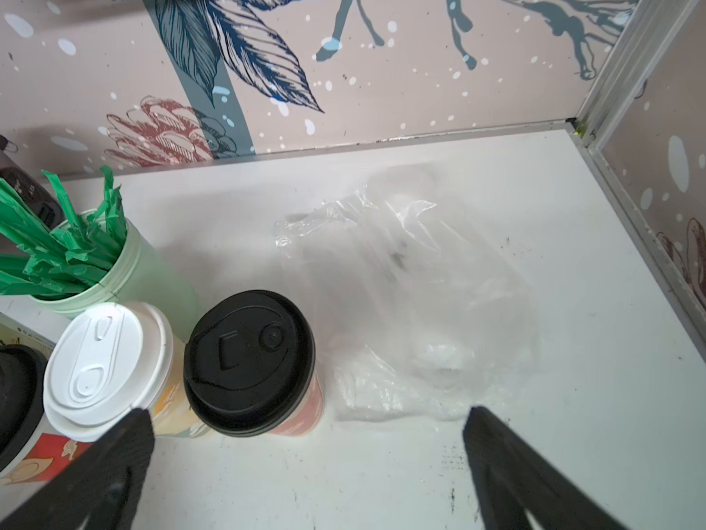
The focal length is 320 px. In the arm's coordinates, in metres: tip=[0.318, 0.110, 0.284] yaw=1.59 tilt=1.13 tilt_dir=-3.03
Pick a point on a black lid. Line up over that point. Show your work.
Black lid: pixel (250, 361)
Spot straight below the gripper: (362, 480)
Offset right in the image ≈ -0.054 m
Offset up in the image ≈ 0.048 m
Image right, in the arm's axes = (cos(yaw), sin(yaw)) = (cos(1.59), sin(1.59)) = (-0.019, 1.000)
Image up, in the arm's axes = (-sin(yaw), cos(yaw)) = (-1.000, -0.019)
Move = offset right · image right + offset up · image up = -0.054 · (-0.019, 1.000) + 0.048 · (-1.000, -0.019) = (-0.047, -0.055) m
Goal = tip + move = (0.318, 0.110) + (-0.047, -0.055) = (0.271, 0.055) m
Length of the move = √((-0.047)² + (-0.055)²) = 0.072 m
Already lined up (within 0.02 m)? 0.072 ≥ 0.02, so no
